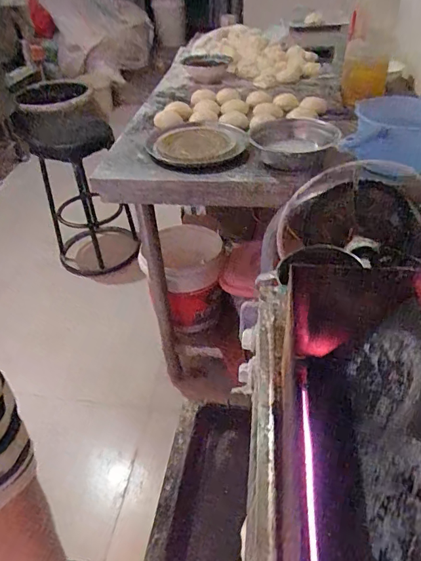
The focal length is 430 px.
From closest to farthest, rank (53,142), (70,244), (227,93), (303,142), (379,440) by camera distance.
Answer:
(379,440), (303,142), (227,93), (70,244), (53,142)

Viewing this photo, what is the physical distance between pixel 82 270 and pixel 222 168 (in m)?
1.171

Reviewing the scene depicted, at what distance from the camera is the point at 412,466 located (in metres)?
0.404

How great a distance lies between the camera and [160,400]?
1.504 meters

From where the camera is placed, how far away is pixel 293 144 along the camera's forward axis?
991mm

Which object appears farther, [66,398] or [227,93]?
[66,398]

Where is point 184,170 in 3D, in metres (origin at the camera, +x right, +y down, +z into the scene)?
(-0.054, -0.231, 0.896)

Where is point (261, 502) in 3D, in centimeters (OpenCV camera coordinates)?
(6.2, 27.3, 52.3)

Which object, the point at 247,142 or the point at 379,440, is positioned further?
the point at 247,142

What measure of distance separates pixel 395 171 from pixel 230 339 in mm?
708

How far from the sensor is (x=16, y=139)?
2520mm

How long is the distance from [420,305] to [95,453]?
1.064 metres

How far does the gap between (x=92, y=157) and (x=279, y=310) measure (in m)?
1.373

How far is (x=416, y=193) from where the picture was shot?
753 millimetres

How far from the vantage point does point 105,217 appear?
1.849 m

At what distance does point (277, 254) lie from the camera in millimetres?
861

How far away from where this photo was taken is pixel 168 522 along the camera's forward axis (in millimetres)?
599

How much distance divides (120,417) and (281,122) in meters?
1.029

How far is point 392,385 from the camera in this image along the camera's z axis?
18.70 inches

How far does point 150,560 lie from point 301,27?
148.2 cm

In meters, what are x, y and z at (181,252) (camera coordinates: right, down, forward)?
(-0.093, -0.090, 1.384)

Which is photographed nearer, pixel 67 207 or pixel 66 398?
pixel 66 398

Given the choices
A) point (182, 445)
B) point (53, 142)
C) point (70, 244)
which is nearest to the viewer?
point (182, 445)
